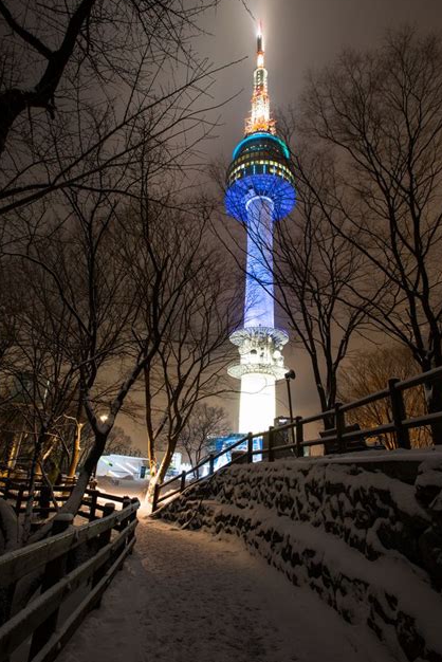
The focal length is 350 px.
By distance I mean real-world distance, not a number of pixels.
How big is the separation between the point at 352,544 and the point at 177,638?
228 centimetres

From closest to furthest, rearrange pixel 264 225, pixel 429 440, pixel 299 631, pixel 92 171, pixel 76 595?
pixel 92 171 → pixel 299 631 → pixel 76 595 → pixel 264 225 → pixel 429 440

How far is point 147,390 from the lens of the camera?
1713 centimetres

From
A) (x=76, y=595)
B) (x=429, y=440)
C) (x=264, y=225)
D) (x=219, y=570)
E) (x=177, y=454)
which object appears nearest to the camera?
(x=76, y=595)

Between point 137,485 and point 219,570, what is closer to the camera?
point 219,570

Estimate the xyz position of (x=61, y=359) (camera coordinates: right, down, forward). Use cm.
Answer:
(-522, 91, 1136)

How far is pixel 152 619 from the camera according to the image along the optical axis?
407 cm

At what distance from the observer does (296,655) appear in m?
3.51

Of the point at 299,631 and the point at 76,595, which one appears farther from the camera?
the point at 76,595

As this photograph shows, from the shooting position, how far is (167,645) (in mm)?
3500

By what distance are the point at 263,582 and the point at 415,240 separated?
30.0ft

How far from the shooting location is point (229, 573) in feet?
20.3

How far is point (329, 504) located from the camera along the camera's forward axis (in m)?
5.22

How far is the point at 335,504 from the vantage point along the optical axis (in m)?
5.02

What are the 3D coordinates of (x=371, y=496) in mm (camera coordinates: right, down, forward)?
(1750, 1923, 4159)

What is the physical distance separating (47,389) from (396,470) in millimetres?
9353

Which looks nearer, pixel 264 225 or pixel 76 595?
pixel 76 595

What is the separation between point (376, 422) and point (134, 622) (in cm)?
2567

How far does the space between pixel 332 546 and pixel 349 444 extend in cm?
442

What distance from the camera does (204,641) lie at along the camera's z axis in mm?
3683

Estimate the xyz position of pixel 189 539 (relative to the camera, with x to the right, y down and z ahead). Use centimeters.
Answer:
(-83, 549, 929)

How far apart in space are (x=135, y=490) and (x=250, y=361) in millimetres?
30649

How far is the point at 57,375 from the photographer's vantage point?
35.5 feet
